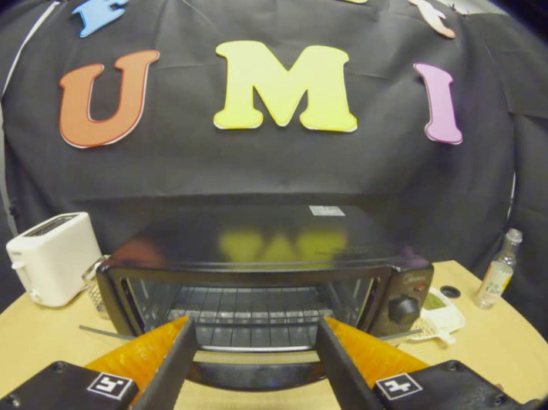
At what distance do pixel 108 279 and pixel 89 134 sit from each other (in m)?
0.53

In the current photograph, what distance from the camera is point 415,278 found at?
20.7 centimetres

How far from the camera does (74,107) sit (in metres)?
0.47

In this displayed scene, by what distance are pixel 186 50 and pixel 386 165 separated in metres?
0.61

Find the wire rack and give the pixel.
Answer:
(249,315)

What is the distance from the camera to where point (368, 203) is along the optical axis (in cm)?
60.9

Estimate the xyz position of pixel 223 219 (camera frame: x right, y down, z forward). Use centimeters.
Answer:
(-6.8, 2.2, 33.1)

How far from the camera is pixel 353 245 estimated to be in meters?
0.25

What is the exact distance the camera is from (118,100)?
1.629 feet

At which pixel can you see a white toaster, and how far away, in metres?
(55,257), 0.330 metres

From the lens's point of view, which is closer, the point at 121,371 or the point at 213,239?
the point at 121,371

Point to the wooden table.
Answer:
(14, 339)

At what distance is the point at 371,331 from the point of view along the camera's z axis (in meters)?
0.23

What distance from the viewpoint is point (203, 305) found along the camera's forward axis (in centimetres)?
33.7

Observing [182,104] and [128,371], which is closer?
[128,371]

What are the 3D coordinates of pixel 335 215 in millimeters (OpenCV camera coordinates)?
(90, 17, 360)

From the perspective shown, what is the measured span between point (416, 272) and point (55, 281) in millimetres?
570

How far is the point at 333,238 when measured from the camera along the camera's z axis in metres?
0.27

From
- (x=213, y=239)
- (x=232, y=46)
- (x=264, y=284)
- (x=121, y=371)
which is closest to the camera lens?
(x=121, y=371)

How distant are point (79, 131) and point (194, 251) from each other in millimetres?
580

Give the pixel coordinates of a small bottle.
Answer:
(496, 270)

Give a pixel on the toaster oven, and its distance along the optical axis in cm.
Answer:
(264,278), 19.8 cm
